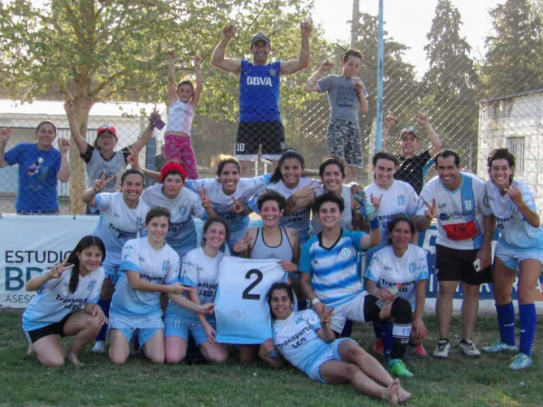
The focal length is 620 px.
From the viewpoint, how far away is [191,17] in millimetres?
12001

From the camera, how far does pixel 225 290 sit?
201 inches

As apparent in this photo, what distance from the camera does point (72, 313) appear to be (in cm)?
510

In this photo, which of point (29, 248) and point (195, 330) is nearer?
point (195, 330)

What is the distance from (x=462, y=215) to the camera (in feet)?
18.1

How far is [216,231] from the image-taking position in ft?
17.2

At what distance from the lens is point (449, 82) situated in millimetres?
12951

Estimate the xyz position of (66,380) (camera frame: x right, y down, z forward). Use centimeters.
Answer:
(-149, 129, 447)

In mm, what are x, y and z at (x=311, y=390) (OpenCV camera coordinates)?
(282, 1327, 4367)

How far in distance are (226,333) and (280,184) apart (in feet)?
4.86

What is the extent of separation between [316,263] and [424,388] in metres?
1.33

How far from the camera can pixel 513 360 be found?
16.9ft

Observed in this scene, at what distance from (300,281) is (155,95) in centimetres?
850

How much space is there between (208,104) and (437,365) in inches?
354

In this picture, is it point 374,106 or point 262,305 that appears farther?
point 374,106

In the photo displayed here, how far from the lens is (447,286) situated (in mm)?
5558

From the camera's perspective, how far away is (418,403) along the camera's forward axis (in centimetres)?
416

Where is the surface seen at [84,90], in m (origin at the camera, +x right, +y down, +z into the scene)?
(-3.92, -2.36, 12.90)

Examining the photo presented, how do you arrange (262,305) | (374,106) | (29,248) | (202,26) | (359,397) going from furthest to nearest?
(374,106)
(202,26)
(29,248)
(262,305)
(359,397)

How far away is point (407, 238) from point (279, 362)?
150cm

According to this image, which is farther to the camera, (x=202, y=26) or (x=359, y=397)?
(x=202, y=26)

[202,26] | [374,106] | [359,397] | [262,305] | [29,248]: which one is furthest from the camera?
[374,106]

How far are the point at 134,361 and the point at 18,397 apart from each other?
1.11 m
